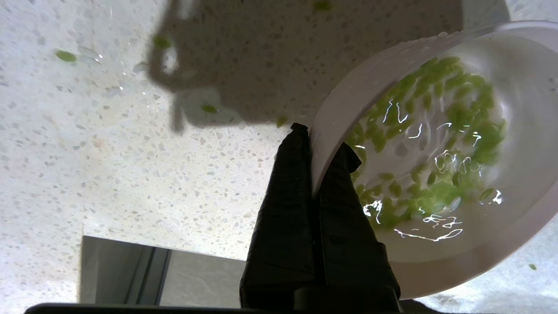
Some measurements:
| estimated 3D distance, pixel (209, 92) to pixel (173, 162) | 4.7cm |
| closer: pixel (34, 218) or pixel (341, 51) | pixel (341, 51) |
| pixel (329, 51) observed depth | 14.3cm |
| depth at pixel (202, 14) | 12.5cm |
| estimated depth of pixel (461, 82) | 14.0cm |
| measured distance pixel (202, 14) to pixel (341, 51) | 6.7cm |
| pixel (173, 162) z-depth | 16.4cm |
